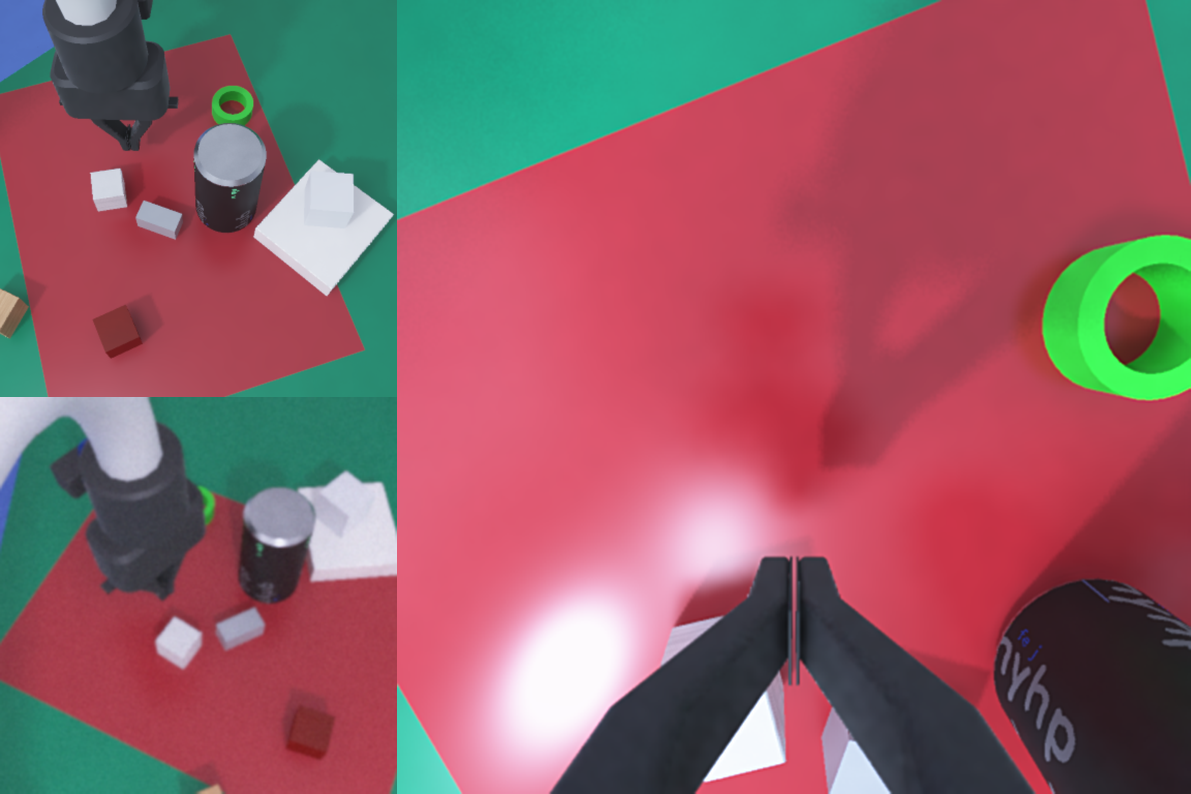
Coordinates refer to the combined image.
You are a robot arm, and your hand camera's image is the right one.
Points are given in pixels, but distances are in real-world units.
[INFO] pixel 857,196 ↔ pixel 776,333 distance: 0.049 m
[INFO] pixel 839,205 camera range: 0.154 m
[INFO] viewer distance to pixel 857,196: 0.154 m
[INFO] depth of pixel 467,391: 0.158 m
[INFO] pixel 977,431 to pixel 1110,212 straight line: 0.081 m
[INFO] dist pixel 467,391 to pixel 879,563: 0.147 m
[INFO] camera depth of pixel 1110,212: 0.158 m
